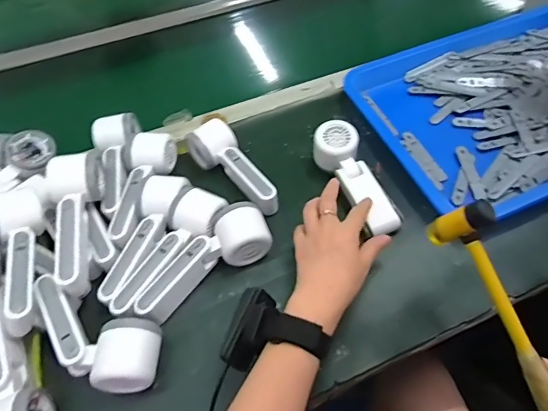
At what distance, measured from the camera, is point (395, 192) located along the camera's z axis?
578 millimetres

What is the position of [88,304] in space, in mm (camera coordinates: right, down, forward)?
(-208, 108, 543)

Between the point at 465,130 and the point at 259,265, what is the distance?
0.352 metres

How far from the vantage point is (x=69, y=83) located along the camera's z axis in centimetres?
161.2

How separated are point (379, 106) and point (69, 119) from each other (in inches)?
52.67

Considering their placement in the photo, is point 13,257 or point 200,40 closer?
point 13,257

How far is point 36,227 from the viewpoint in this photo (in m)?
0.540

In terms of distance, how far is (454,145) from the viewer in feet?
1.992

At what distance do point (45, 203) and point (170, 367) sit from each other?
239 mm

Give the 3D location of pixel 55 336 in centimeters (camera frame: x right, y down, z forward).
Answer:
(-20.7, 12.1, 46.5)

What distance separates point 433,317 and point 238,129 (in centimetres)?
38.4

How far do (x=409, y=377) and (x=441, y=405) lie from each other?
0.052 metres

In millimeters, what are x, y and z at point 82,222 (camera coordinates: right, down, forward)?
(-221, 17, 547)

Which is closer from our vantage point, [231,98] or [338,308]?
[338,308]

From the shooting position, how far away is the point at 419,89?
67.1cm

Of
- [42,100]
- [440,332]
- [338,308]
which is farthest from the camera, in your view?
[42,100]

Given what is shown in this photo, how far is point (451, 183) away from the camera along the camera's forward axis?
0.571 m

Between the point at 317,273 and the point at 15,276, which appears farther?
the point at 15,276

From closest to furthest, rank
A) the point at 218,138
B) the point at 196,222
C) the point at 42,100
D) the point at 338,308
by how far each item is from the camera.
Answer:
1. the point at 338,308
2. the point at 196,222
3. the point at 218,138
4. the point at 42,100

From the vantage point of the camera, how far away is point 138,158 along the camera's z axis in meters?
0.610

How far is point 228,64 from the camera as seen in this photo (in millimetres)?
1859

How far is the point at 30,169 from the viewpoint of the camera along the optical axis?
61.8 centimetres

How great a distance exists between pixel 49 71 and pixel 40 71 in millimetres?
29
